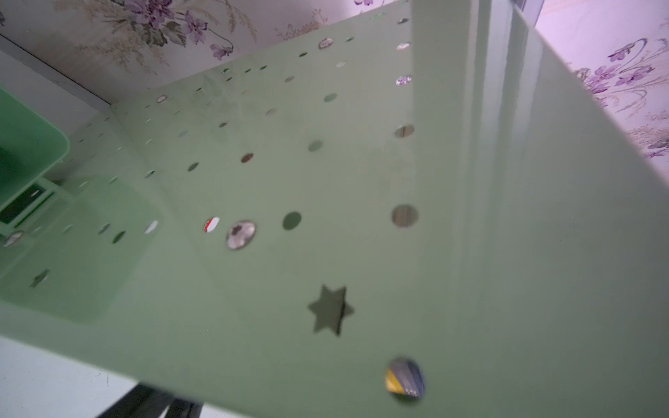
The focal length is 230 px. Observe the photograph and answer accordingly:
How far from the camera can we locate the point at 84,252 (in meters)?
0.090

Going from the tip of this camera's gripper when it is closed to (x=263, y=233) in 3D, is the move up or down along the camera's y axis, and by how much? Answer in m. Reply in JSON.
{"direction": "up", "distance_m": 0.043}

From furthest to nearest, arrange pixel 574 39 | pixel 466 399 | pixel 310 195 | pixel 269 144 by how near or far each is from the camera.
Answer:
1. pixel 574 39
2. pixel 269 144
3. pixel 310 195
4. pixel 466 399

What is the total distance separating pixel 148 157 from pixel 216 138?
48 millimetres

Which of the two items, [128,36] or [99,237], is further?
[128,36]

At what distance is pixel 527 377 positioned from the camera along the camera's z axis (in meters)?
0.034

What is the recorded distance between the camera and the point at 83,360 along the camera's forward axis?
0.197ft

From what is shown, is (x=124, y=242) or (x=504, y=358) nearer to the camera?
(x=504, y=358)

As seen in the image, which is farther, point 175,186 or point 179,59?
point 179,59

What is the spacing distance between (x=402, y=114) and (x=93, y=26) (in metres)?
0.305

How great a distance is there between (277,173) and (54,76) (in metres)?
0.324

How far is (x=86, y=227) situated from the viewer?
10.1cm

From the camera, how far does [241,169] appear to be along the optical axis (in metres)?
0.086

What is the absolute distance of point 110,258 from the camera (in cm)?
8.3

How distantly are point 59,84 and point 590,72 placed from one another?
55.0 cm

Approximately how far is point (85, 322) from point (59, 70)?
312 millimetres

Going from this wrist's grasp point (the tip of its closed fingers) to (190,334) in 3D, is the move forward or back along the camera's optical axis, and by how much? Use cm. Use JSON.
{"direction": "back", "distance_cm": 4.0}

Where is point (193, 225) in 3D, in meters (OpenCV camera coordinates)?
(-0.045, 0.006, 0.077)

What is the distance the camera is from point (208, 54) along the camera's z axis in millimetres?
246

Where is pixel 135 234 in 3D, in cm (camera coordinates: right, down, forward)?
(-7.1, 1.0, 8.6)

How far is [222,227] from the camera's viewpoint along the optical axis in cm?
7.2

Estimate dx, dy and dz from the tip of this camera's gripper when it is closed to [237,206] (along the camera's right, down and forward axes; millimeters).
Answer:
(-30, -50, -20)

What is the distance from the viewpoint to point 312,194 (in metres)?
0.067

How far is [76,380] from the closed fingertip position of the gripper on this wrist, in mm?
297

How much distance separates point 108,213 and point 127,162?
4.5 cm

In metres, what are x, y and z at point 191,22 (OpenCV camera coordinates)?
(-0.130, -0.161, 0.220)

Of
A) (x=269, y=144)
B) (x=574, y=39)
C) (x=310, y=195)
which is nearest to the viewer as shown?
(x=310, y=195)
